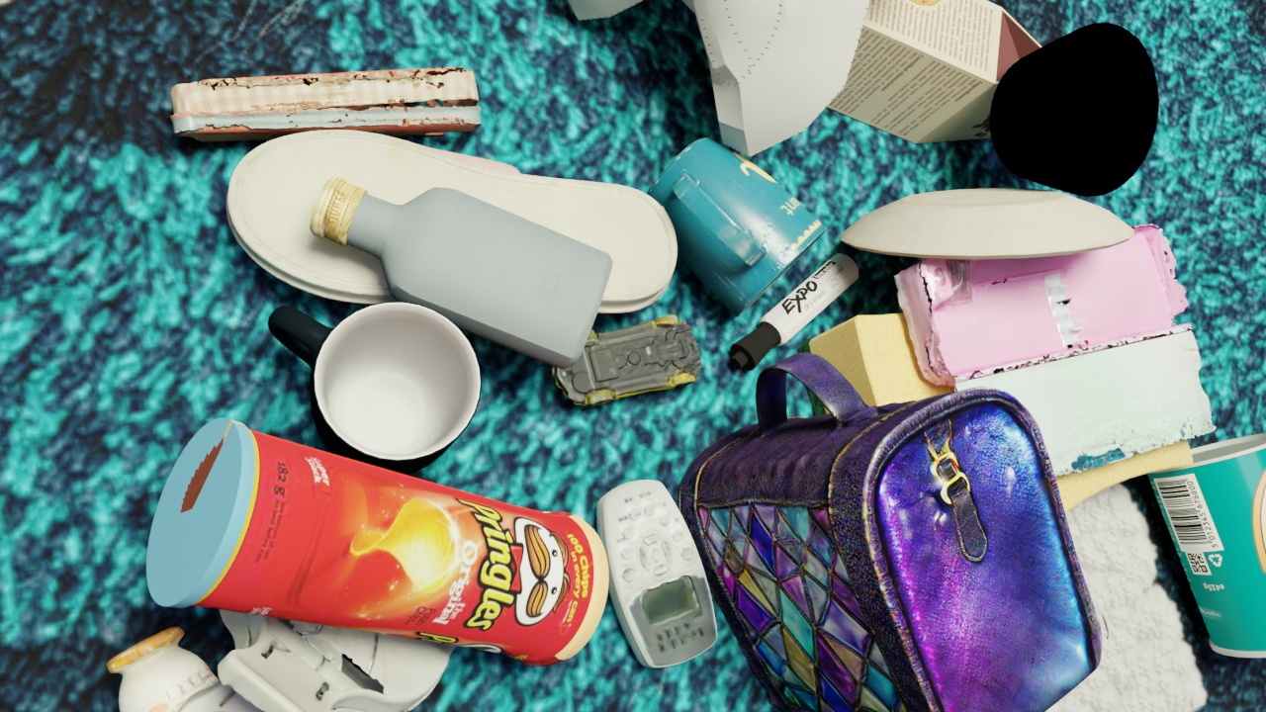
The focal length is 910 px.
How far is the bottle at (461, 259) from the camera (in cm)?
51.0
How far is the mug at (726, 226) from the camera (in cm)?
60.4
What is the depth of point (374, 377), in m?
0.465
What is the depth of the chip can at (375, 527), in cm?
45.3
